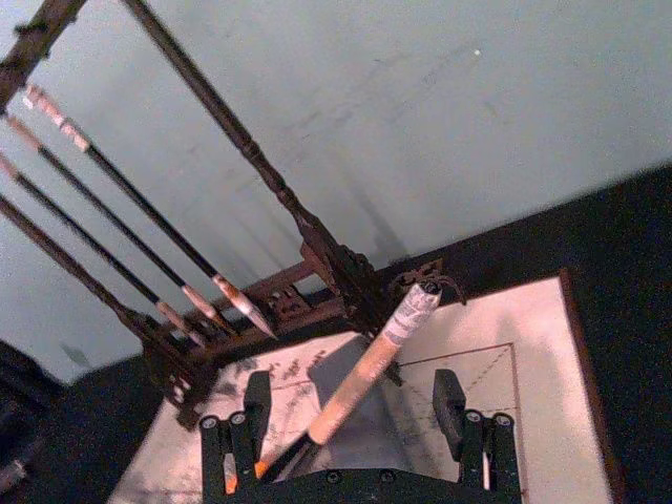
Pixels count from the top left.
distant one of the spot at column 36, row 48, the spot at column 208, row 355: the spot at column 208, row 355
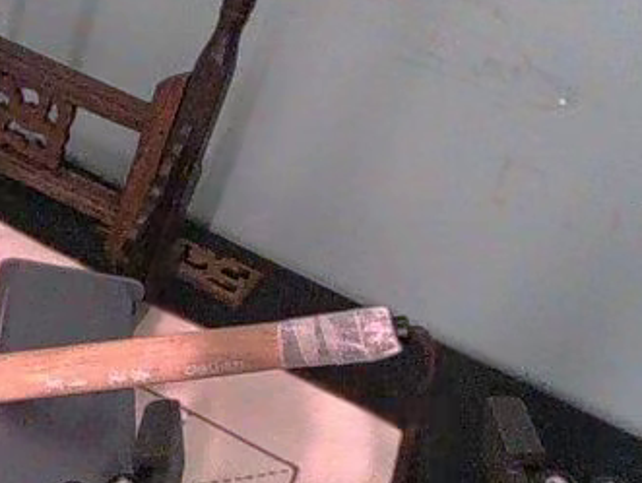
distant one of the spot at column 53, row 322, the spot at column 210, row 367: the spot at column 53, row 322
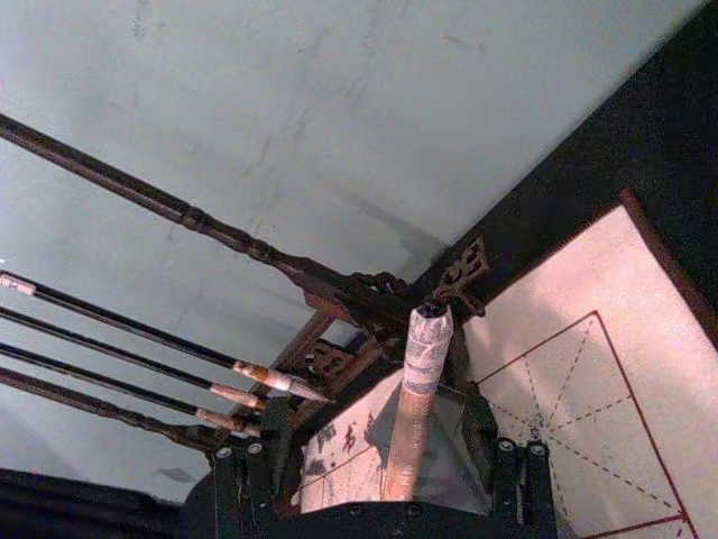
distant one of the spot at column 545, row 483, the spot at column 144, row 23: the spot at column 144, row 23
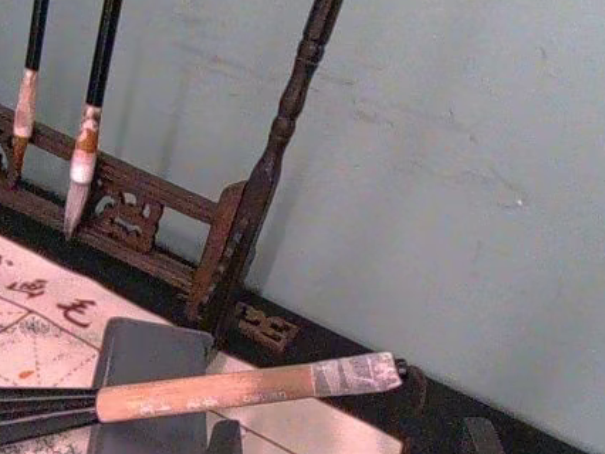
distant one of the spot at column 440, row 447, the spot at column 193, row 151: the spot at column 193, row 151
